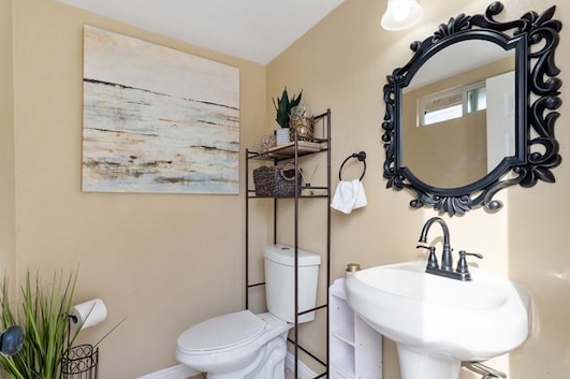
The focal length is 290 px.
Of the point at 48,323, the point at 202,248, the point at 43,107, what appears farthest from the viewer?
the point at 202,248

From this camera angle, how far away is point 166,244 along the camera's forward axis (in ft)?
6.07

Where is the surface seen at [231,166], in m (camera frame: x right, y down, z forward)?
(-0.38, -0.16, 2.06)

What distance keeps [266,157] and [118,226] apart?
3.37 feet

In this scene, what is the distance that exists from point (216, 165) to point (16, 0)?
1.30m

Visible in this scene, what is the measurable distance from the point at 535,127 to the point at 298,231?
131cm

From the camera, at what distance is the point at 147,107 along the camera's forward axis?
177cm

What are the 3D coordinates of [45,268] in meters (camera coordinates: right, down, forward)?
(-1.25, 0.42, 1.53)

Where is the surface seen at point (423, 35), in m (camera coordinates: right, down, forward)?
(0.58, -0.64, 1.20)

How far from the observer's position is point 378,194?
54.3 inches

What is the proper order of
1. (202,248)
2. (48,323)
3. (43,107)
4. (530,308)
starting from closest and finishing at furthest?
(530,308), (48,323), (43,107), (202,248)

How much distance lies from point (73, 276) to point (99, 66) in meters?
1.18

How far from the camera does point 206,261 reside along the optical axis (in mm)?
1986

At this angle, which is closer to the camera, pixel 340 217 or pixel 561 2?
pixel 561 2

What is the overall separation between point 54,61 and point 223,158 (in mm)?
1043

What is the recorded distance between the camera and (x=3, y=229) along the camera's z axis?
4.17ft

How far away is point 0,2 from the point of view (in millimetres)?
1279

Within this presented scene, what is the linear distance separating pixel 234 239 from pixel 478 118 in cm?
162

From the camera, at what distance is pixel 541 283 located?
87cm

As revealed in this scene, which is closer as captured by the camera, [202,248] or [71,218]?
[71,218]

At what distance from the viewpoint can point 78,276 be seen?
1608 mm

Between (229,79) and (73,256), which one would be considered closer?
(73,256)

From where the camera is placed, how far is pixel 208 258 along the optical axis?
1994 mm
